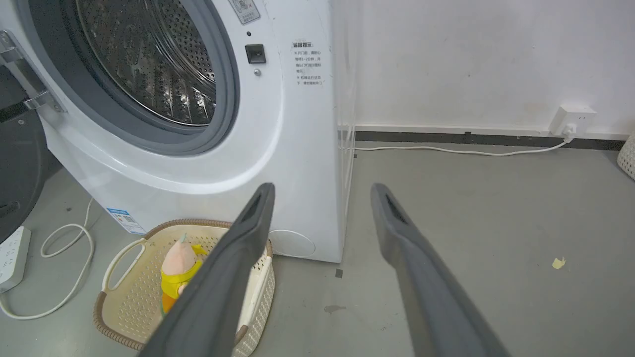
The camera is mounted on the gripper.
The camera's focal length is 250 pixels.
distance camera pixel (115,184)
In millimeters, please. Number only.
516
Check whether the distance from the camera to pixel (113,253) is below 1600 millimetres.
yes
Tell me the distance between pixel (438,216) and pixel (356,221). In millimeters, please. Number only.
226
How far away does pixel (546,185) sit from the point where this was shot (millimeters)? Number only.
704
